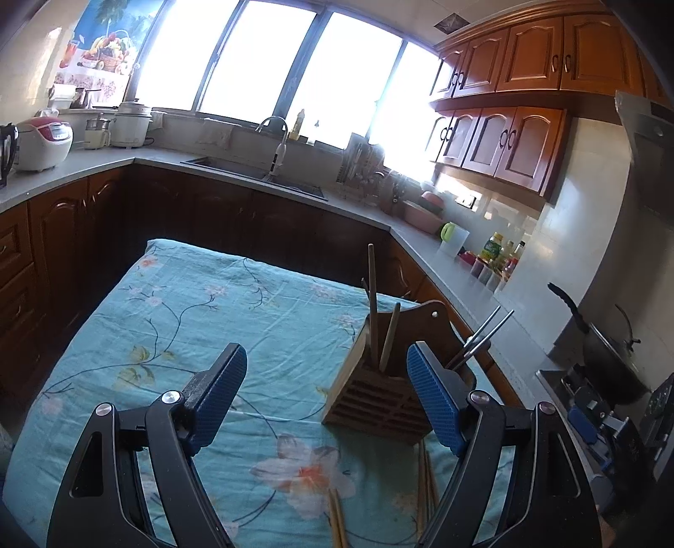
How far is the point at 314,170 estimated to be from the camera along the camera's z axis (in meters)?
1.623

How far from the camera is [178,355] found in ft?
0.982

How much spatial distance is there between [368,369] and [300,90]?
1950 mm

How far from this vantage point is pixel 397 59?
1437mm

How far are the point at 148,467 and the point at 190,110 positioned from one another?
6.969 ft

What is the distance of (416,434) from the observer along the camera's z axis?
0.285 meters

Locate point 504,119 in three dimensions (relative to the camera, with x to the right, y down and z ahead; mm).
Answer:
(892, -776, 874)

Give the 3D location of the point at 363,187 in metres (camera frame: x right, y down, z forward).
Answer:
(0.248, -0.570, 1.581)

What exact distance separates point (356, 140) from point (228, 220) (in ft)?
3.100

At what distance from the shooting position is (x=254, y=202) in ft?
3.932

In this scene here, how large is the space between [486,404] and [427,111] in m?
2.156

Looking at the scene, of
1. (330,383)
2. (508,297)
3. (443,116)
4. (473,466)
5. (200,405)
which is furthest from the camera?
(443,116)

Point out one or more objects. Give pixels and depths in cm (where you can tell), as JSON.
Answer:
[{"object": "blue floral cloth", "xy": [190, 311], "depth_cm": 38.3}, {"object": "wooden utensil holder", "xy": [381, 391], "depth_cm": 25.8}, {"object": "black pan", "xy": [605, 349]}]

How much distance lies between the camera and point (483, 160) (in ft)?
3.416

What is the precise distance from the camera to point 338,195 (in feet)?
5.159

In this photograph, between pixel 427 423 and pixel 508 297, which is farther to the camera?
pixel 508 297

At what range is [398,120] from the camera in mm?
1702

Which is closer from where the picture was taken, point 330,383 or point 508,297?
point 330,383
